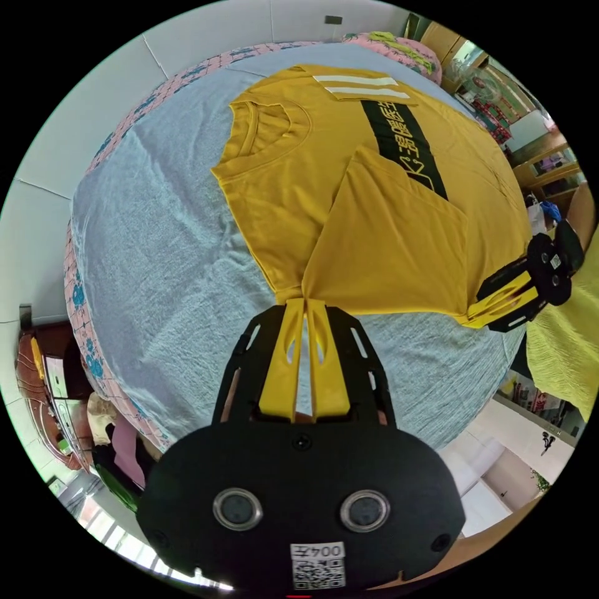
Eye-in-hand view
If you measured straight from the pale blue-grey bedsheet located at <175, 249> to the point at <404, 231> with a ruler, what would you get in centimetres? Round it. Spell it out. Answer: thirty-one centimetres
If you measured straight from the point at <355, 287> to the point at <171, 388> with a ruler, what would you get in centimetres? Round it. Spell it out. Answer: thirty centimetres
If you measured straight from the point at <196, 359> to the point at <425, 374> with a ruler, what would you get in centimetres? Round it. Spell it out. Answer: thirty-three centimetres
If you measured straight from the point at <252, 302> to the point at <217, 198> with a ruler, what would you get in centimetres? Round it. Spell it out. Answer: fifteen centimetres
